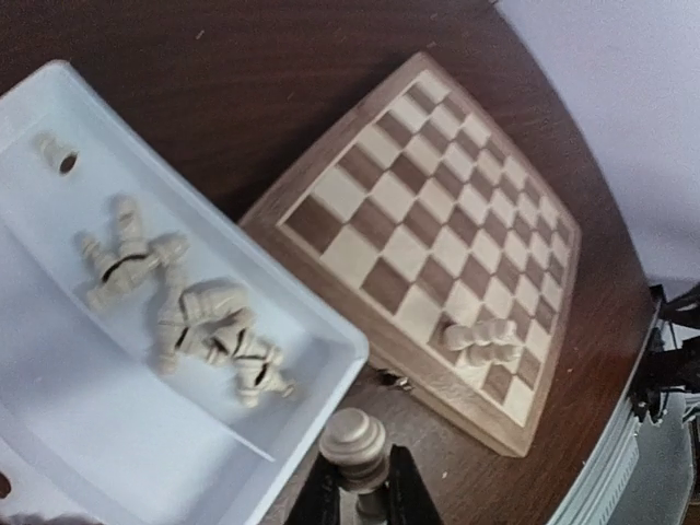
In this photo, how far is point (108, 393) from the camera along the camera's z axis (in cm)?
16.2

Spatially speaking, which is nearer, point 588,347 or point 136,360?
point 136,360

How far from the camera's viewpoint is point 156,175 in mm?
177

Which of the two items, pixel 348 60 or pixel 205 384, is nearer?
pixel 205 384

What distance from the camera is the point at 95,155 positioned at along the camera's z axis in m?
0.183

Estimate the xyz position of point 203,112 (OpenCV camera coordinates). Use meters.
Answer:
(-0.113, -0.117, 0.234)

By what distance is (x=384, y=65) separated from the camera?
0.340 m

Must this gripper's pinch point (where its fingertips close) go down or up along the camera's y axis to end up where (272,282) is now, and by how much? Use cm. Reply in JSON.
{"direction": "up", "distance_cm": 4.8}

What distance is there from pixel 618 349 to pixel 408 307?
0.405 m

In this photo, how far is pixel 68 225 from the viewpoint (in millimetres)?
169

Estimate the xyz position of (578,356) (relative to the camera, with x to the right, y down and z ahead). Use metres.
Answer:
(0.258, 0.097, 0.377)

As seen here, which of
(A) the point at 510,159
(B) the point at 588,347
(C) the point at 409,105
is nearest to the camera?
(C) the point at 409,105

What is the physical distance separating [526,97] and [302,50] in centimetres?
37.0

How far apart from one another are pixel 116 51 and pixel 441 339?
332mm

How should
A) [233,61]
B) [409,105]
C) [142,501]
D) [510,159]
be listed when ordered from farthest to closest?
1. [510,159]
2. [409,105]
3. [233,61]
4. [142,501]

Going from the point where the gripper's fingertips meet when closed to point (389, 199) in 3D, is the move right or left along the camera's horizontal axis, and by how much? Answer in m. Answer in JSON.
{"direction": "right", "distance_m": 0.020}

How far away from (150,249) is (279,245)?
0.077 meters

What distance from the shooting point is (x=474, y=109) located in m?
0.350

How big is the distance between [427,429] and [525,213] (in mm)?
229

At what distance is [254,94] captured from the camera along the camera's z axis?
257 mm

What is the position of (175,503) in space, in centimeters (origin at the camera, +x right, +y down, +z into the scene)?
(-10.4, 12.9, 16.2)

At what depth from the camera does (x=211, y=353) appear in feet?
0.611

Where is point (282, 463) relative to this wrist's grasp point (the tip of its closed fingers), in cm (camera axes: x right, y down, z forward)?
(-4.0, 4.2, 7.4)

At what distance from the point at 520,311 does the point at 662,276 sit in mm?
556

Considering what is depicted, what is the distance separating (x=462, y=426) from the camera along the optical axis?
0.856 ft

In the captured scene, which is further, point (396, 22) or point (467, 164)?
point (396, 22)

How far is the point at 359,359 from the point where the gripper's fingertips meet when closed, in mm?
107
